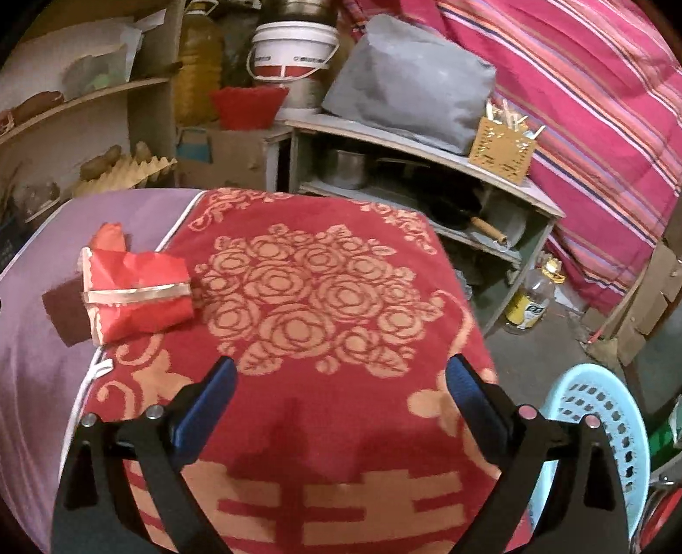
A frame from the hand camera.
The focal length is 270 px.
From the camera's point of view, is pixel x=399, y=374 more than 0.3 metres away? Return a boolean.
false
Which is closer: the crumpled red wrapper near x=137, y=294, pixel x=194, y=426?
pixel x=194, y=426
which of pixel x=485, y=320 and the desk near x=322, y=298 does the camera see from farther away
pixel x=485, y=320
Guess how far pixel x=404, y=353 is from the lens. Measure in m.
0.204 metres
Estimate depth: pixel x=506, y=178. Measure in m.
0.543 metres
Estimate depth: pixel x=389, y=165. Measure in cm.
90.1 centimetres
